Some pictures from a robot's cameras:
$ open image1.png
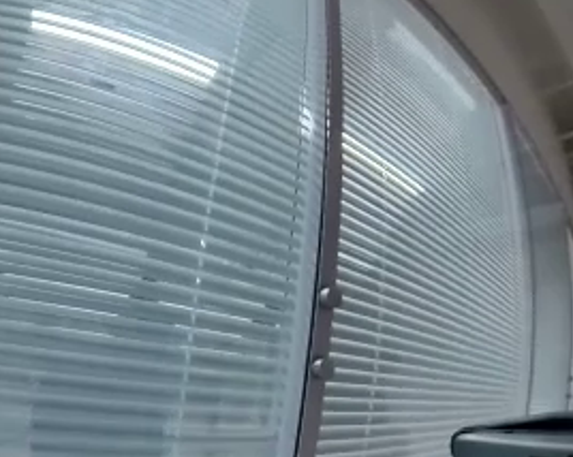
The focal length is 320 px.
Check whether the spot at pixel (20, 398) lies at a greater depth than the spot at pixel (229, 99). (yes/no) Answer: no
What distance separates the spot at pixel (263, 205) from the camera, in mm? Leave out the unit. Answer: 422
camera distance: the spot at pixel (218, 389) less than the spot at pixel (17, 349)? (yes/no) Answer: no
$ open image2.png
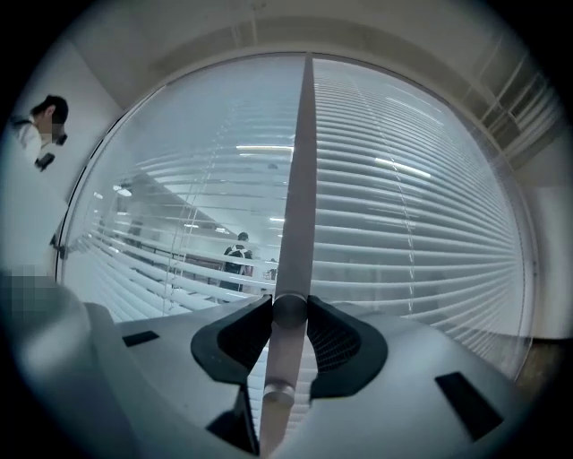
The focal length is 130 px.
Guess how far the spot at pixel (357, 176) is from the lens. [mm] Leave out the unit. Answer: 162
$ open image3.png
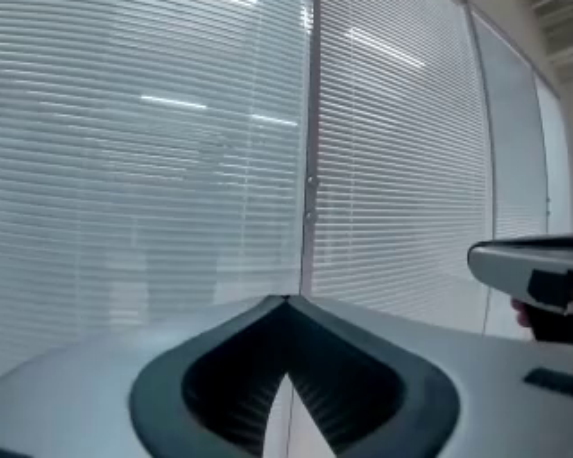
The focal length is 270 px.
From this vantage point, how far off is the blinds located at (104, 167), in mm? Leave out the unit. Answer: 493
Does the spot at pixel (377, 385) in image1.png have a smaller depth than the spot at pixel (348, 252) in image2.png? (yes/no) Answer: no
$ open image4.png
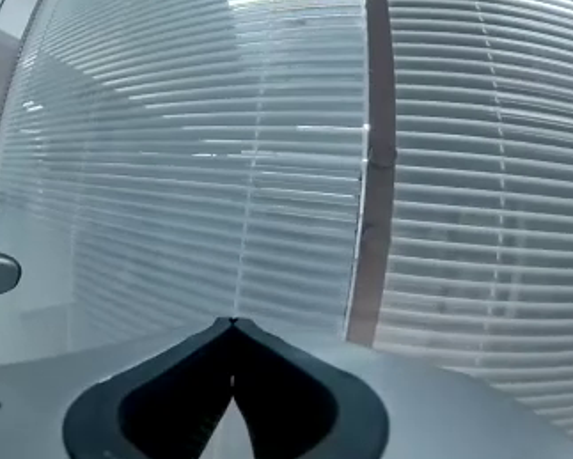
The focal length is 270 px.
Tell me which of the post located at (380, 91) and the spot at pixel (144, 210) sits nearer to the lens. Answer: post located at (380, 91)
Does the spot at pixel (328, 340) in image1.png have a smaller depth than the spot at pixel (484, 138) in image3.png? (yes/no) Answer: yes
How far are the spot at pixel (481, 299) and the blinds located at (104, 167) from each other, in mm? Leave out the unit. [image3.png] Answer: 1445
